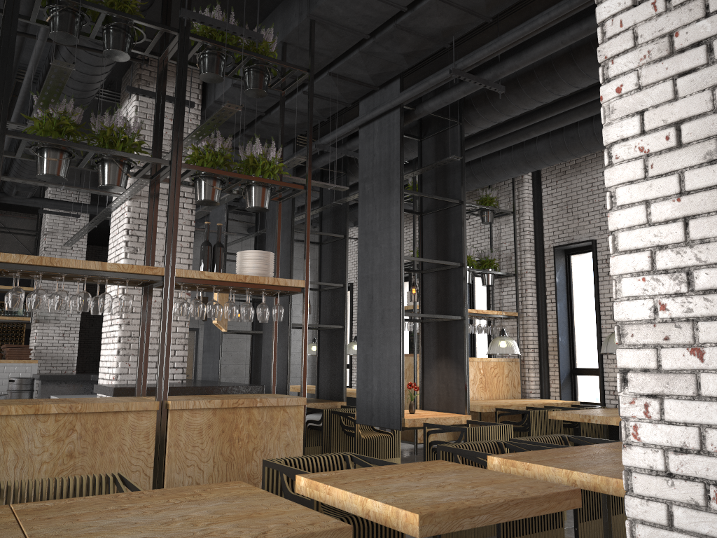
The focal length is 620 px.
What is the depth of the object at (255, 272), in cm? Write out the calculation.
Opposite edges: (236, 272), (273, 273)
Real size ≈ 33.1 cm
Apparent size = sqrt((273 - 236)^2 + (273 - 272)^2) = 37 px
Depth = focal length * real size / apparent size = 620 * 33.1 / 37 = 554.6 cm
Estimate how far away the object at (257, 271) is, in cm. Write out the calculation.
Opposite edges: (236, 270), (273, 272)
Real size ≈ 33.3 cm
Apparent size = sqrt((273 - 236)^2 + (272 - 270)^2) = 37 px
Depth = focal length * real size / apparent size = 620 * 33.3 / 37 = 558.0 cm
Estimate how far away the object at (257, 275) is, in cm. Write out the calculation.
Opposite edges: (247, 275), (271, 276)
Real size ≈ 21.1 cm
Apparent size = sqrt((271 - 247)^2 + (276 - 275)^2) = 24 px
Depth = focal length * real size / apparent size = 620 * 21.1 / 24 = 545.1 cm
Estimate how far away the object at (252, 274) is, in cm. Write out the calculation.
Opposite edges: (236, 273), (273, 275)
Real size ≈ 32.7 cm
Apparent size = sqrt((273 - 236)^2 + (275 - 273)^2) = 37 px
Depth = focal length * real size / apparent size = 620 * 32.7 / 37 = 547.9 cm
